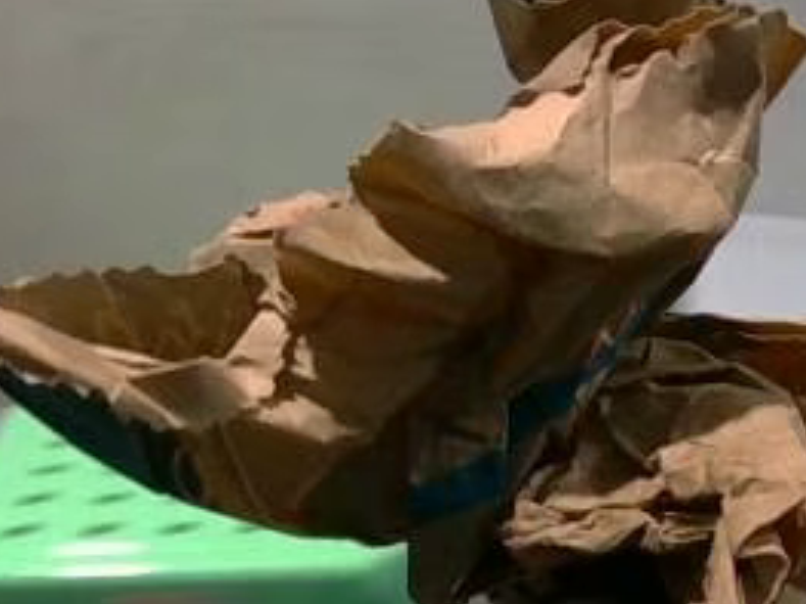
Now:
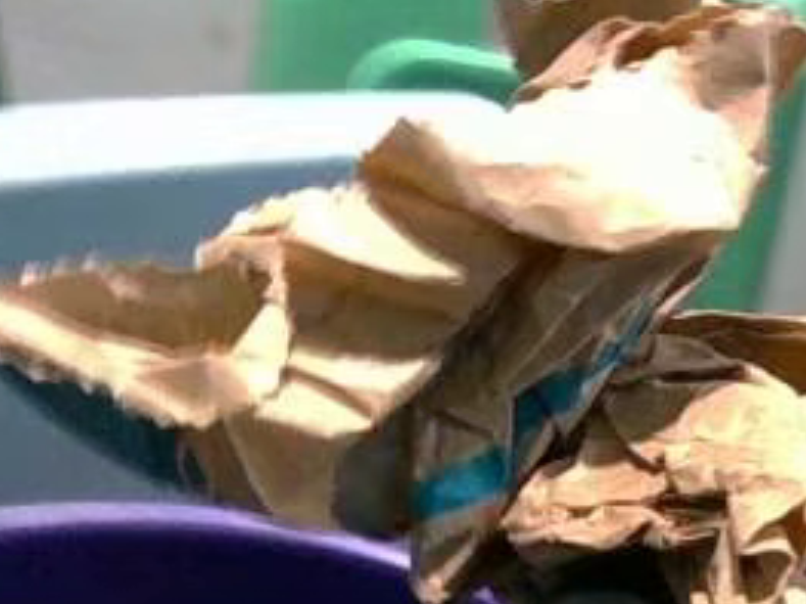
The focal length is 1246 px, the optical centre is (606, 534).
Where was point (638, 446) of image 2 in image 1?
moved
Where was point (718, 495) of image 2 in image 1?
moved
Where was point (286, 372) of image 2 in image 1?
moved
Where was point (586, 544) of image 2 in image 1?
moved
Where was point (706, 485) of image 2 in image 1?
moved
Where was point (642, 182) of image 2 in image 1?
moved
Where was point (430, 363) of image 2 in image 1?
moved
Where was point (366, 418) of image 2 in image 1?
moved
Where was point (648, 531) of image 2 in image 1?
moved
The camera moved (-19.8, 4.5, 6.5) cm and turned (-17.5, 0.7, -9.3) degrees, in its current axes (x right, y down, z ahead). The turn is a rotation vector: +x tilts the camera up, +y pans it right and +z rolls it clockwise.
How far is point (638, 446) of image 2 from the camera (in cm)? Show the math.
Match in image 1: it moved, so can't triangulate
Depth by eye: about 9.2 cm
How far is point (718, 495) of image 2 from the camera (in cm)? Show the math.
Match in image 1: it moved, so can't triangulate
Depth by eye: about 8.5 cm
